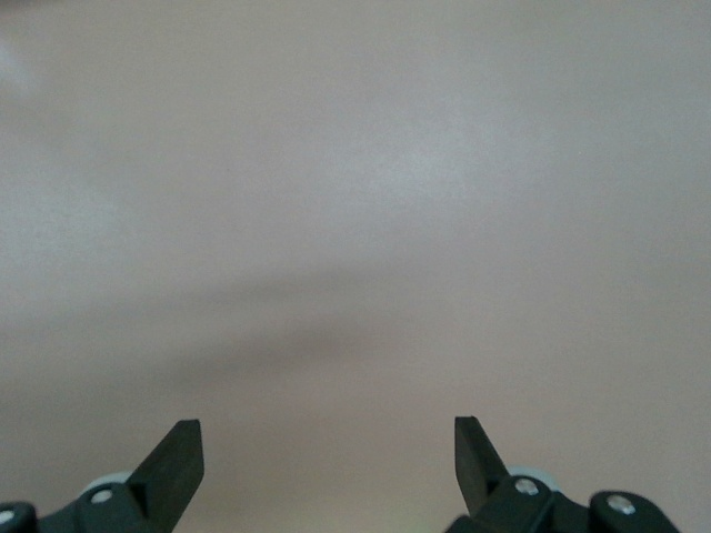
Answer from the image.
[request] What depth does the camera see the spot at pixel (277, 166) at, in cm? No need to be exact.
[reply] approx. 62 centimeters
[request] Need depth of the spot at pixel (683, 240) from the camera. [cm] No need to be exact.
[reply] approx. 63 centimeters
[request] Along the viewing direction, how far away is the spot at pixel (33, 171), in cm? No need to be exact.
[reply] approx. 62 centimeters
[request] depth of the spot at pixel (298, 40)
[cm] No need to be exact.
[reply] approx. 59 centimeters
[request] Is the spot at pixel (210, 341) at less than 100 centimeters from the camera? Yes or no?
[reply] yes
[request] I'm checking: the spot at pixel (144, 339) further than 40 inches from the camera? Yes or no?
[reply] no
